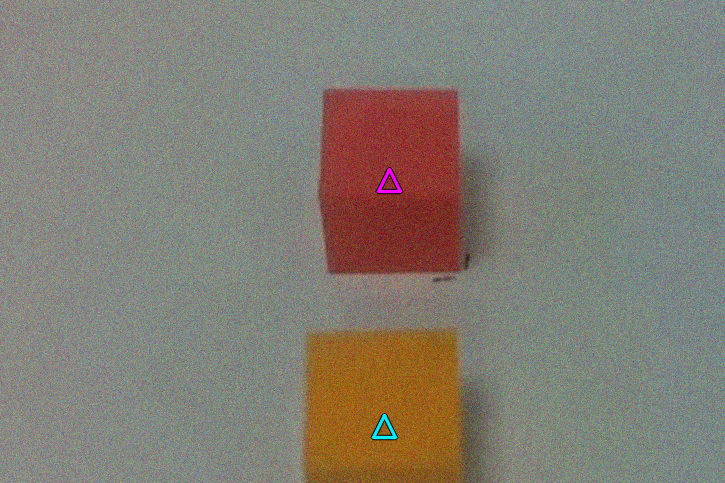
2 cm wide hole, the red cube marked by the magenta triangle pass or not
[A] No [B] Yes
[A] No
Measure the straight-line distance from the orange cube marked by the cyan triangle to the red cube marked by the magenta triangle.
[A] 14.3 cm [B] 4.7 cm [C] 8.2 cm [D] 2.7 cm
[C] 8.2 cm
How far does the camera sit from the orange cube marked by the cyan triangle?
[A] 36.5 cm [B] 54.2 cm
[A] 36.5 cm
